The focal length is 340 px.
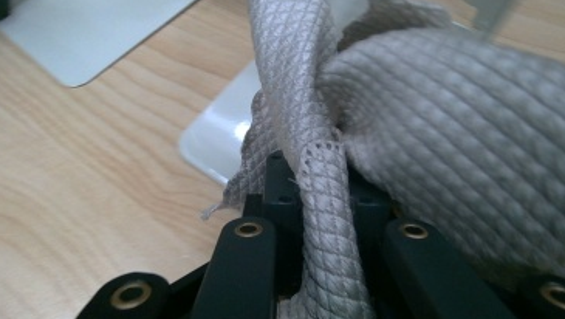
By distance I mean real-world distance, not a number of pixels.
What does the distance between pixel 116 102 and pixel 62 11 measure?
83 millimetres

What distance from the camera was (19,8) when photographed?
0.650 ft

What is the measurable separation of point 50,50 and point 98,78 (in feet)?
0.12

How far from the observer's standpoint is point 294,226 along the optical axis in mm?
79

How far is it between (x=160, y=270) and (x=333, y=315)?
0.07 m

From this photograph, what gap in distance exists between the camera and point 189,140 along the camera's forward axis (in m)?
0.15

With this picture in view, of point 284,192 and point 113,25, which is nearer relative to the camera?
point 284,192

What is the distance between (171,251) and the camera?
124mm

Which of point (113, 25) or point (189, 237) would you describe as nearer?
point (189, 237)

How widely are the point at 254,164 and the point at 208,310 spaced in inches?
2.52

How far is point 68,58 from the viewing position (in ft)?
0.58

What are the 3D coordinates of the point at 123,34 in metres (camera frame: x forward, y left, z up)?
(0.182, 0.086, 0.067)

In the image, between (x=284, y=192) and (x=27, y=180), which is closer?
(x=284, y=192)

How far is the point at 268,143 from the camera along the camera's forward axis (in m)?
0.11

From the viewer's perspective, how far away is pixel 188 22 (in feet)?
0.60

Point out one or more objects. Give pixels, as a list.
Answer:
- grey cloth (452,127)

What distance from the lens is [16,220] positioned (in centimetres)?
13.4

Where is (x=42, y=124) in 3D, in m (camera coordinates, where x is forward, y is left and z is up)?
(0.156, 0.112, 0.016)
